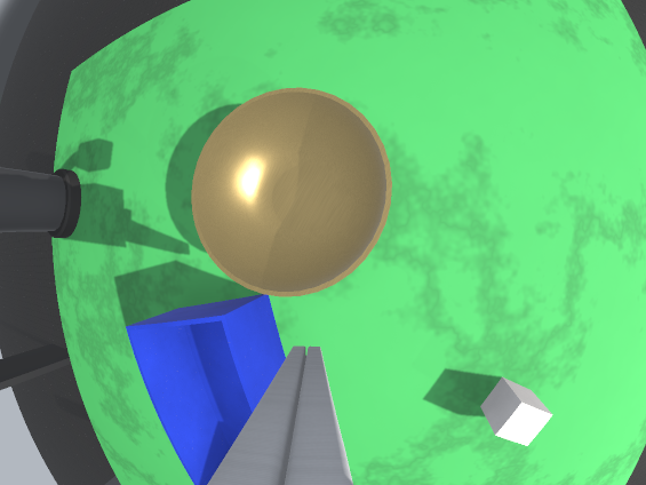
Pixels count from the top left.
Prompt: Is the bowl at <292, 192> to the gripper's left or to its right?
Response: left

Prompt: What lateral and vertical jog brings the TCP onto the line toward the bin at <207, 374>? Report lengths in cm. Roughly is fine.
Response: 11 to the left and 9 down

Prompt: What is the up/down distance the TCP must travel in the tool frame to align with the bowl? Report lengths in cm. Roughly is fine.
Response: 7 up

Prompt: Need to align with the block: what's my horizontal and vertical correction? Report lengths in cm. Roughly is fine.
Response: 14 to the right and 8 down

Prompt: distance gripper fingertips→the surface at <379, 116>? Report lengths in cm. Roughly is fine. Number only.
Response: 18

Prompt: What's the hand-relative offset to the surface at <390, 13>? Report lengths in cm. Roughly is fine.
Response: 6 to the right, 23 up and 12 forward

